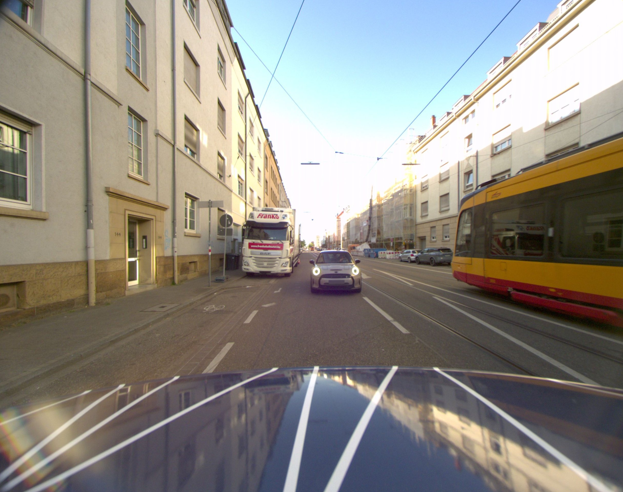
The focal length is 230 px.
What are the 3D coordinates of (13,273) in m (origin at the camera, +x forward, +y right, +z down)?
(4.32, -5.36, 0.50)

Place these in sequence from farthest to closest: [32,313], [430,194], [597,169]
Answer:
[430,194] → [32,313] → [597,169]

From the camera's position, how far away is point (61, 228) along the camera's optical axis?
5150 millimetres

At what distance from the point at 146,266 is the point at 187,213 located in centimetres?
362

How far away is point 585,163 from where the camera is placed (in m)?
4.12

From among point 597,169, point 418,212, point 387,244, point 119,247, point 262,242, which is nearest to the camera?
point 597,169

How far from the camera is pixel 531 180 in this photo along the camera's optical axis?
513 cm

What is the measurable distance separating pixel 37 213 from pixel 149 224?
10.8 feet

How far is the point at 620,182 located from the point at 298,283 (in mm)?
9636

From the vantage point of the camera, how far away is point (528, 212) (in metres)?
5.20

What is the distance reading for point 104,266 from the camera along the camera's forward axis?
6.15 metres

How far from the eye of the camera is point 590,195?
397 centimetres

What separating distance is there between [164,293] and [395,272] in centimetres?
1268

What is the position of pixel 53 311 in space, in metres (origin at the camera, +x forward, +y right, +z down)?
(4.94, -5.34, 1.36)

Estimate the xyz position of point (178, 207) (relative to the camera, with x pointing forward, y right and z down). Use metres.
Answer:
(9.73, -5.44, -1.59)

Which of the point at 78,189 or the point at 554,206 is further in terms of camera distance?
the point at 78,189

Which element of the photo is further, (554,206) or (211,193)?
(211,193)

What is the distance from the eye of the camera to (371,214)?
147ft

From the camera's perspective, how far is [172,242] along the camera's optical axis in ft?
29.9

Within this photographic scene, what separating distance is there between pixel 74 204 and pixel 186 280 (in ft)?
17.9

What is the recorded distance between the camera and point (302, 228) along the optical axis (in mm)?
21834

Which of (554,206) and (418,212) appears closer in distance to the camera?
(554,206)

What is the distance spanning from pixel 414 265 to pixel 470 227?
1515cm
